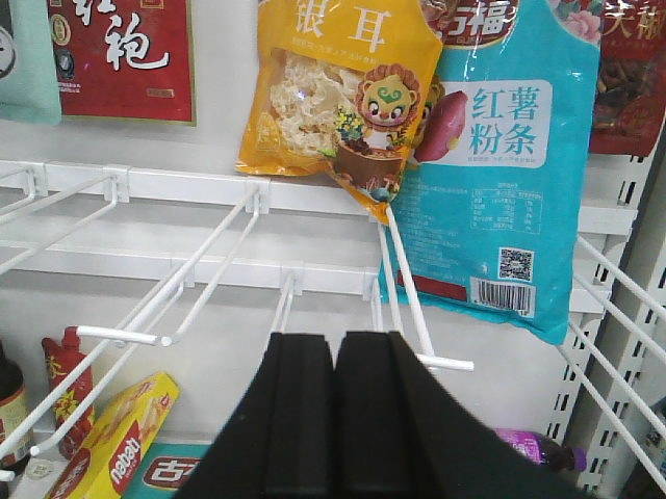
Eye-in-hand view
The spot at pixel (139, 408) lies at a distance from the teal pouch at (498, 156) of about 484 mm.
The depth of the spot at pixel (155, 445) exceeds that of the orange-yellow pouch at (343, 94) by 178 mm.
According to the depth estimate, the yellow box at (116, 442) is 556 mm from the camera.
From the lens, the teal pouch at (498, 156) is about 438 mm away.
